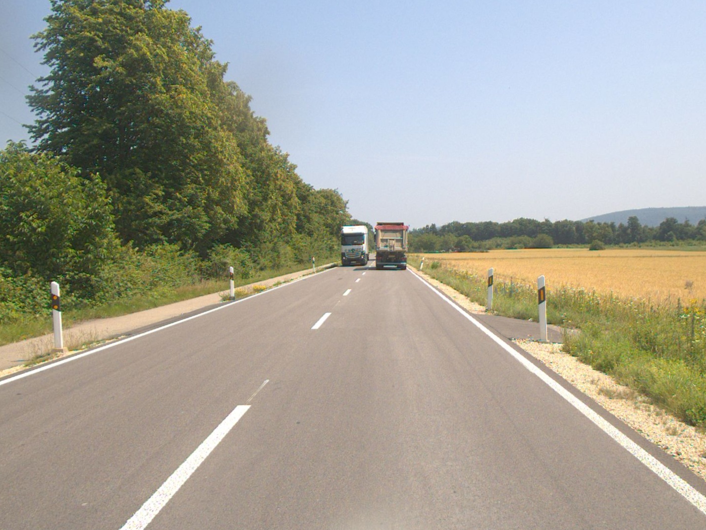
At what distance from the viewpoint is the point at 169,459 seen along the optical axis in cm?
607

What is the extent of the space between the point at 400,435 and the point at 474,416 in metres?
1.09

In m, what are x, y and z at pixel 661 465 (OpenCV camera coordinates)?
(2.25, 1.39, 5.73)

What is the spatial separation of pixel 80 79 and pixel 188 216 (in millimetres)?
9403

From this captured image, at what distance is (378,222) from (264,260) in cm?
1235

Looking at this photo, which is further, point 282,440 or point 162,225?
point 162,225

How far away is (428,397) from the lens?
27.8 feet

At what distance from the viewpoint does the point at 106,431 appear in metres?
7.21

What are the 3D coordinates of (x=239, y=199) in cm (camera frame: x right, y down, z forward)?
(-691, -382, 4911)

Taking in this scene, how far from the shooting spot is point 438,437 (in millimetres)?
6626

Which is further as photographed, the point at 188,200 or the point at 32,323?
the point at 188,200

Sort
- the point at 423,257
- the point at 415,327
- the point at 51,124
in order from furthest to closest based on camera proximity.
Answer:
the point at 423,257
the point at 51,124
the point at 415,327

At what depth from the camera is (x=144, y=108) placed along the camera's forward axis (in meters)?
42.5

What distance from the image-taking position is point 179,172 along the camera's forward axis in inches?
1761

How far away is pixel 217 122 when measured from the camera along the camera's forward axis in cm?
4808

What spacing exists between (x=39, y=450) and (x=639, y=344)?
965cm

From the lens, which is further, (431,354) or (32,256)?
(32,256)

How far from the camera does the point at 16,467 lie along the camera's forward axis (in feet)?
19.9

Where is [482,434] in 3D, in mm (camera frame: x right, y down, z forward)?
(1098, 1363, 6734)

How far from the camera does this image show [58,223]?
24124 millimetres

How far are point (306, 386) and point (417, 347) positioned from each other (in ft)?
12.9

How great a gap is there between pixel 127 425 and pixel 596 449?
411 centimetres

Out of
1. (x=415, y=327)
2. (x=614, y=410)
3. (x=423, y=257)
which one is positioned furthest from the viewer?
(x=423, y=257)
